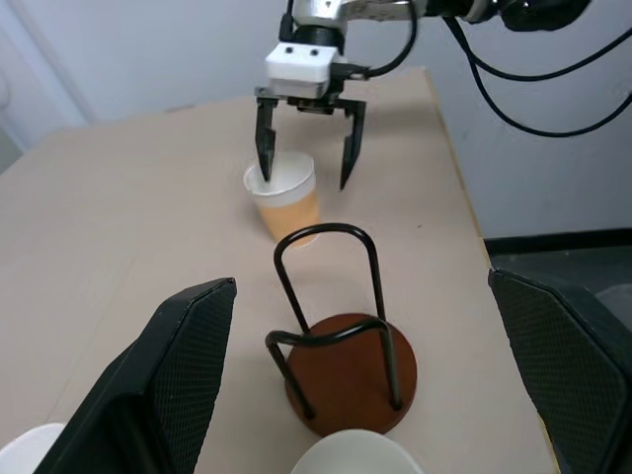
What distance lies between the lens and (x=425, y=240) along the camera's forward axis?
352mm

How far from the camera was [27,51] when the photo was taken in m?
0.781

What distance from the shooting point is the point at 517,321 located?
0.296ft

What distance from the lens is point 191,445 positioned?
7.1 cm

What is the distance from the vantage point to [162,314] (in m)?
0.076

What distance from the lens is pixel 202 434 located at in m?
0.078

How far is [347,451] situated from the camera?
0.192 metres

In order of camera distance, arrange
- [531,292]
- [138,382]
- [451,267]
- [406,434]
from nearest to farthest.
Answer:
[138,382] < [531,292] < [406,434] < [451,267]

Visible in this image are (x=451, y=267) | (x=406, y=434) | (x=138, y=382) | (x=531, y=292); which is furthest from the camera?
(x=451, y=267)

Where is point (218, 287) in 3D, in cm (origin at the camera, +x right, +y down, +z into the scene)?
(-2.3, 1.2, 9.3)

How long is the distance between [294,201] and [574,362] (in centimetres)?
28.7

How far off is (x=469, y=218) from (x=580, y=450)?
31.0 cm

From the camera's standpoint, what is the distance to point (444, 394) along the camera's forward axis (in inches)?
9.93

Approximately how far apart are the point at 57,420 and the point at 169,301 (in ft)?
1.038

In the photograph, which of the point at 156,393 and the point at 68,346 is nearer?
the point at 156,393

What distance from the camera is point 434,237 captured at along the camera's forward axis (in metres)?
0.352

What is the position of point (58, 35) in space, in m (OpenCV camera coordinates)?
(-0.518, -0.410, 0.770)

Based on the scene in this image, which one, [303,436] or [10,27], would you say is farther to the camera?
[10,27]

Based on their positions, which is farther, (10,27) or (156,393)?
(10,27)

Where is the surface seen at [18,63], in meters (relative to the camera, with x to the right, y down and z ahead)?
(-0.618, -0.363, 0.794)

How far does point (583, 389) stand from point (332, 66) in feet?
0.961

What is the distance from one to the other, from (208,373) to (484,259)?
293mm
